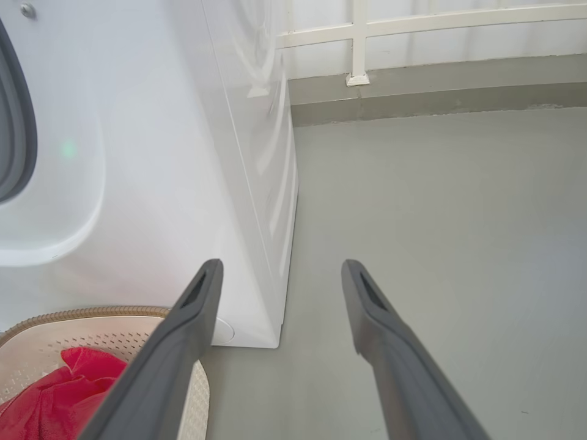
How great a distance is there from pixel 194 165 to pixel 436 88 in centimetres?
83.5

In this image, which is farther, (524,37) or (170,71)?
(524,37)

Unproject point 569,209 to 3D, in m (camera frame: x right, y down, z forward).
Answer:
(0.472, -0.017, 0.539)

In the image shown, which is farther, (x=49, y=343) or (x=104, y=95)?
(x=49, y=343)

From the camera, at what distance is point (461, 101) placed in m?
0.83

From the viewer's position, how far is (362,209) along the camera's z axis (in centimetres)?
61.2

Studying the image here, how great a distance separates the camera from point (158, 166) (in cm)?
21.0

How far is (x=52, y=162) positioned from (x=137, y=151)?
99 millimetres

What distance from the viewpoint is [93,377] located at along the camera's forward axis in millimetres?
346

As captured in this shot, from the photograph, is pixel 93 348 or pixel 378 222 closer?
pixel 93 348

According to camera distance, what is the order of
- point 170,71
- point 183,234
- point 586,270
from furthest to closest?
point 586,270 > point 183,234 > point 170,71

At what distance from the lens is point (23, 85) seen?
19.2 cm

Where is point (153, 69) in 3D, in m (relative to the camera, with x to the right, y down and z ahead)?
(-0.080, -0.086, 0.165)

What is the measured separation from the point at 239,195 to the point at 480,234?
17.86 inches

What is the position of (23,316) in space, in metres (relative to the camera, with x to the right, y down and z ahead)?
(-0.400, 0.144, 0.407)

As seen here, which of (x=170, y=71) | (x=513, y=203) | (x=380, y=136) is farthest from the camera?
(x=380, y=136)

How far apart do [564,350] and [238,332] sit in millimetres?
396

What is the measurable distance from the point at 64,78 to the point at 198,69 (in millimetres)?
95

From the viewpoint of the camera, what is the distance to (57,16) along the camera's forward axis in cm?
15.8

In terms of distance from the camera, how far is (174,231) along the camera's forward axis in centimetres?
25.5

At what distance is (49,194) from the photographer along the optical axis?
0.26 metres

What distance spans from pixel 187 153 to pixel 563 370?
47.0 cm

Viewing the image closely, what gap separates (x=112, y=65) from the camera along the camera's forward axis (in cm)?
16.4
